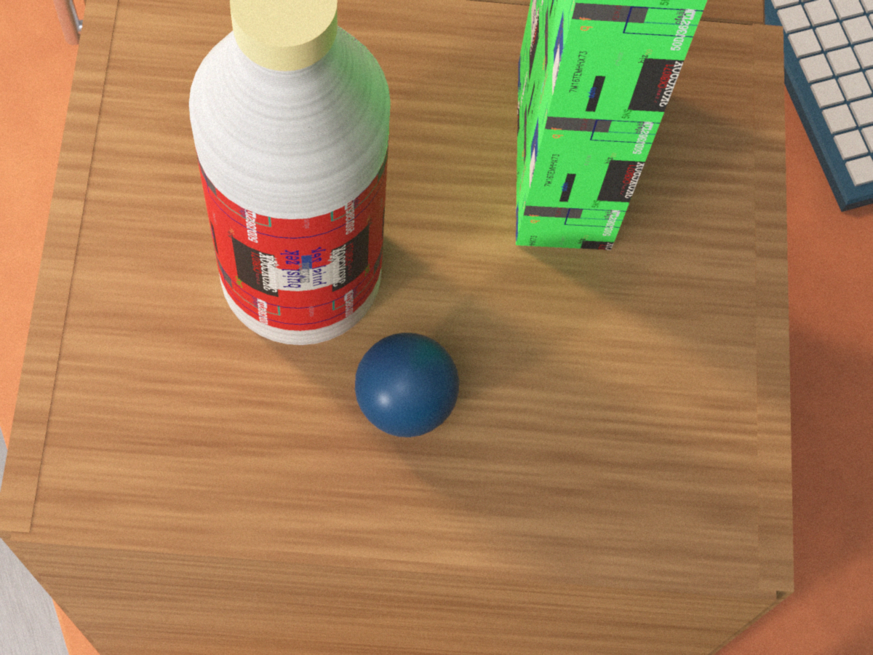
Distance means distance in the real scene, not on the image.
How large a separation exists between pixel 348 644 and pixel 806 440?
1.098ft

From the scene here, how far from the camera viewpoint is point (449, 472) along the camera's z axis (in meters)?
0.584

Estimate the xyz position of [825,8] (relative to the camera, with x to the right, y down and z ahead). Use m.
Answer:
(0.251, -0.206, 1.006)

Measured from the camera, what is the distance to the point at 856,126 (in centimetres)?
97.9

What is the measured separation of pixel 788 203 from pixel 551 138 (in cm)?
47.1

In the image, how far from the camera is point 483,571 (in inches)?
22.48

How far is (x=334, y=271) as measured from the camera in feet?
1.780

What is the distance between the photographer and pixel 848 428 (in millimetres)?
919

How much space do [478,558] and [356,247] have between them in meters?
0.126

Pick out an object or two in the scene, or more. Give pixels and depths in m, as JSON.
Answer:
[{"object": "bottle", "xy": [293, 168], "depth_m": 0.472}]

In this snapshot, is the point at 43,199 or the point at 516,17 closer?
the point at 516,17

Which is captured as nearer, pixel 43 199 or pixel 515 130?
pixel 515 130

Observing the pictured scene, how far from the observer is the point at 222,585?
0.614 metres

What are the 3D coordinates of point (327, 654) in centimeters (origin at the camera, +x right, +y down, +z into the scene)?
(-5.2, 15.7, 74.6)

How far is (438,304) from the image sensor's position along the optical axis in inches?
23.97

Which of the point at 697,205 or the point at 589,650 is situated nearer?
the point at 697,205

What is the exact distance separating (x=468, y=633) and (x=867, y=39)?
527 mm

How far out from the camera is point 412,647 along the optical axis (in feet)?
2.339
